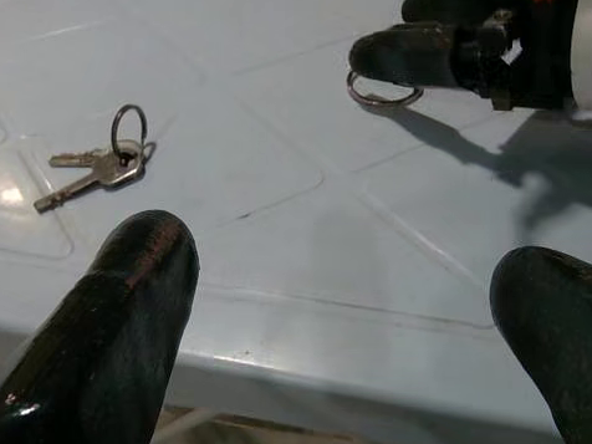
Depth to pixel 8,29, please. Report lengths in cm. 35.6 cm or so.
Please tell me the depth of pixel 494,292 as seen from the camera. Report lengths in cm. The depth is 10.4 cm.
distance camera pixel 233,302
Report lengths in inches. Approximately 7.5 in.
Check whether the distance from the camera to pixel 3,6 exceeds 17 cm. yes
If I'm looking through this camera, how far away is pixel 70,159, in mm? It's 249 mm away.
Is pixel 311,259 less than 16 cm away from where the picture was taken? no
